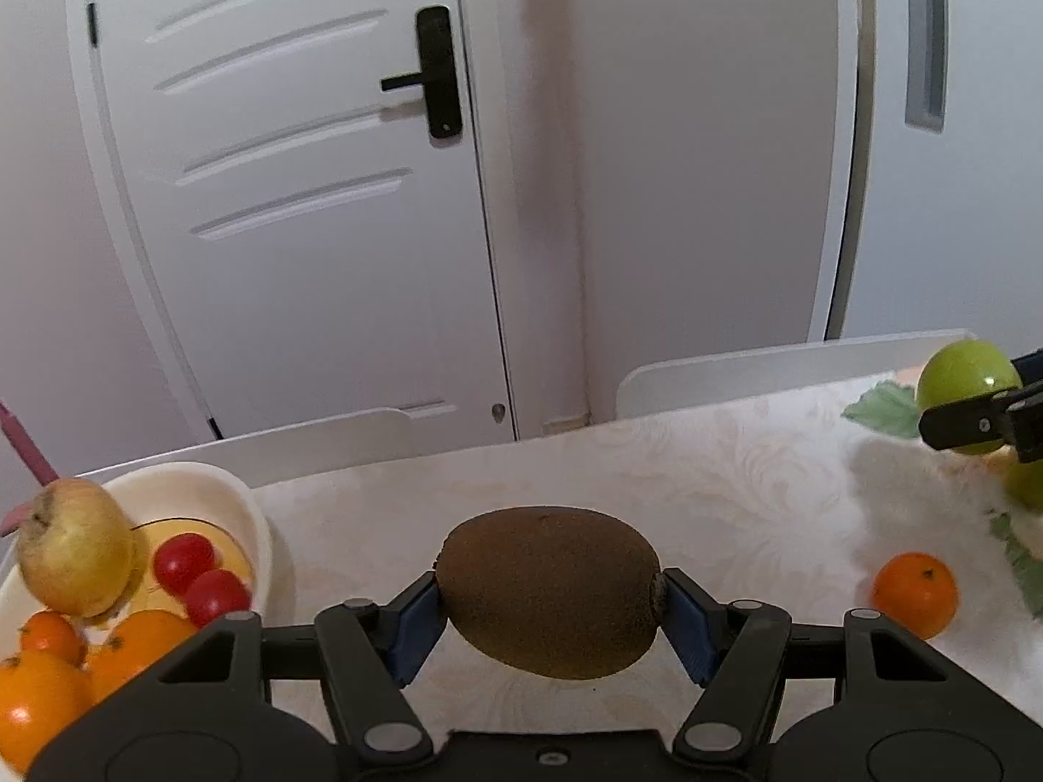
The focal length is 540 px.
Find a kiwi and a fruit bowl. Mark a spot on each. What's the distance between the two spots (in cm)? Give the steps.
Kiwi: at (559, 592), depth ≈ 12.4 cm
Fruit bowl: at (168, 491), depth ≈ 24.7 cm
Gap in the image plane ≈ 21.9 cm
Depth gap = 24.7 - 12.4 = 12.3 cm
Distance = √(gap in the image plane² + depth gap²) = √(21.9² + 12.3²) = 25.1 cm
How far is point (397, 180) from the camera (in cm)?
93.0
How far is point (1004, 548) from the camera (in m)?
0.207
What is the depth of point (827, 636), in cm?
8.9
